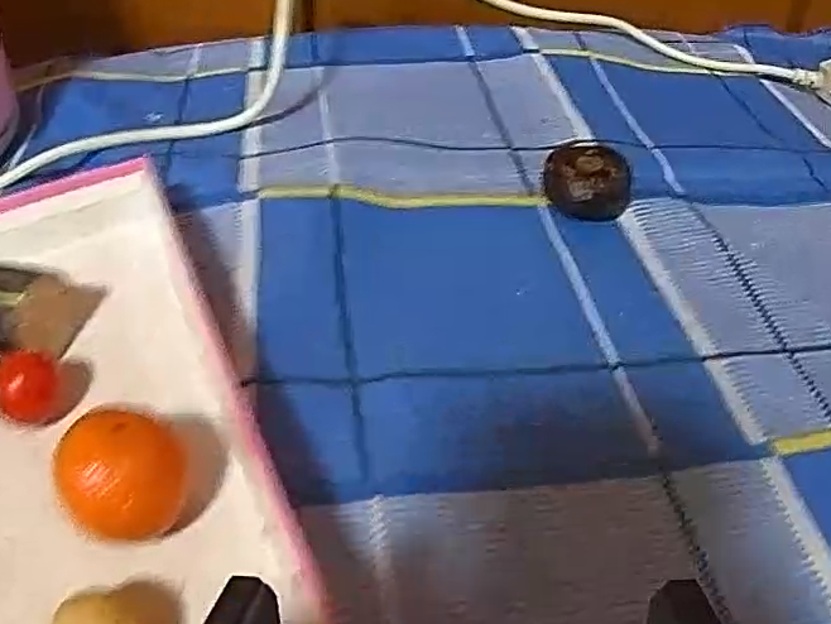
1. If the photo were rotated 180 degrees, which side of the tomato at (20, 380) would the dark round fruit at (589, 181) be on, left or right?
left
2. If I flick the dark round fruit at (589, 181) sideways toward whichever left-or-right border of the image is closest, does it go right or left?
right
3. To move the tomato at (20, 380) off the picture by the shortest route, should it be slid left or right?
left
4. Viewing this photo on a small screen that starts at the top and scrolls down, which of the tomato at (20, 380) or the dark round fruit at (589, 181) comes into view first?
the dark round fruit
